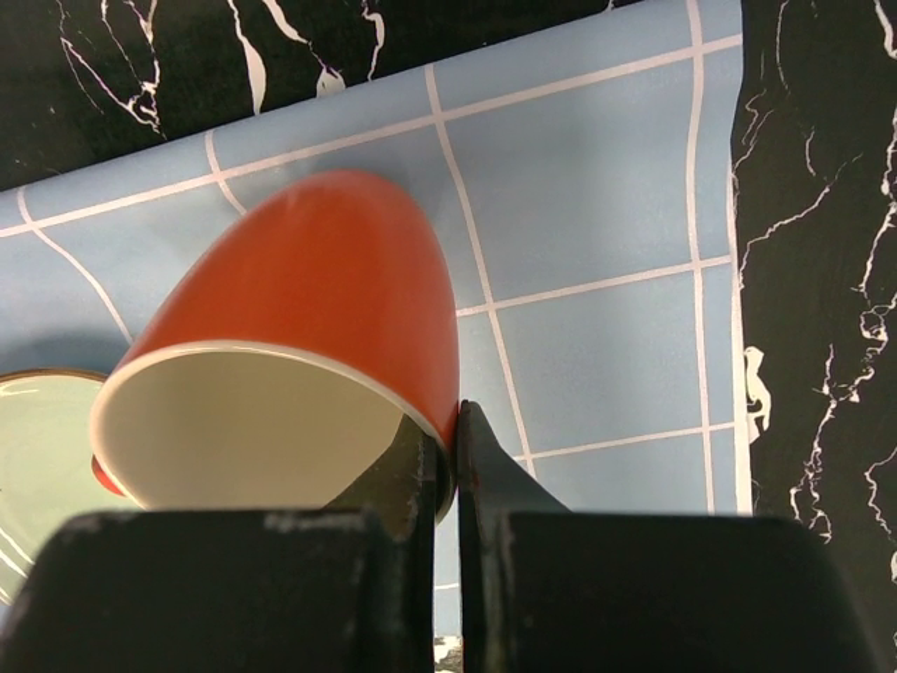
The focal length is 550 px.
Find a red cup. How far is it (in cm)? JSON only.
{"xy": [321, 281], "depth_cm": 11.6}
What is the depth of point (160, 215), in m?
0.21
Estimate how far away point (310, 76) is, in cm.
19.5
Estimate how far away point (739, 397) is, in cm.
24.3
